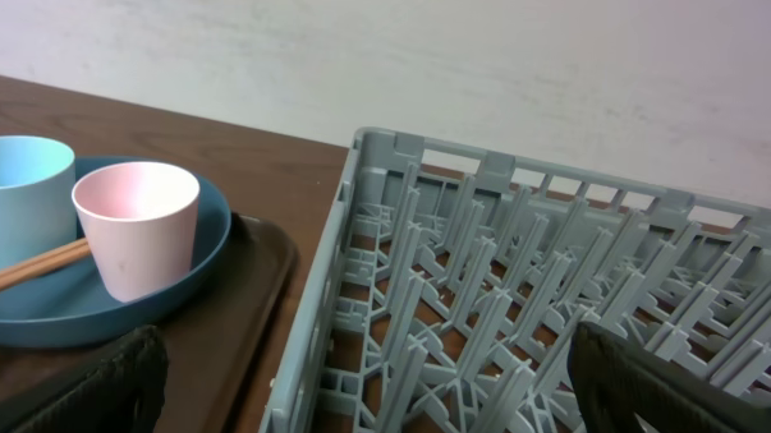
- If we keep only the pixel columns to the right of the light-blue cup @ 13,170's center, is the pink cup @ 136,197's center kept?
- Yes
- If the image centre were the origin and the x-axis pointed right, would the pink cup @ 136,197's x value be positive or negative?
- Negative
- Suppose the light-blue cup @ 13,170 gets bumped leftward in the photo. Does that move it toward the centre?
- No
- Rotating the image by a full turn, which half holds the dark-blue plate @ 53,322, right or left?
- Left
